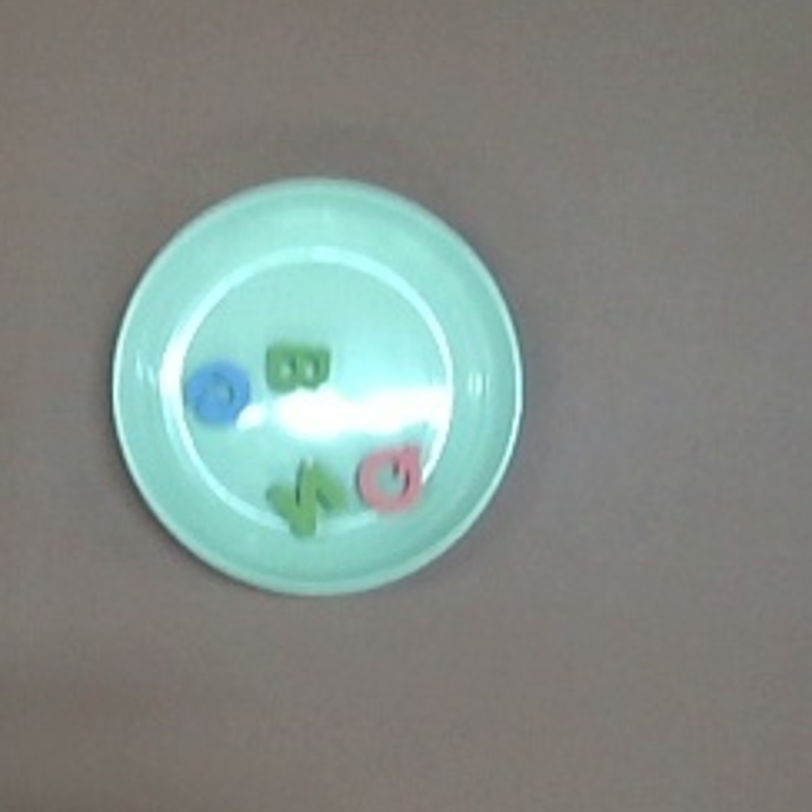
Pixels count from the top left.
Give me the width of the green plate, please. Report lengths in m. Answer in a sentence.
I'd estimate 0.197 metres.

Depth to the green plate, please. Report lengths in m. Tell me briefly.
0.641 metres or so.

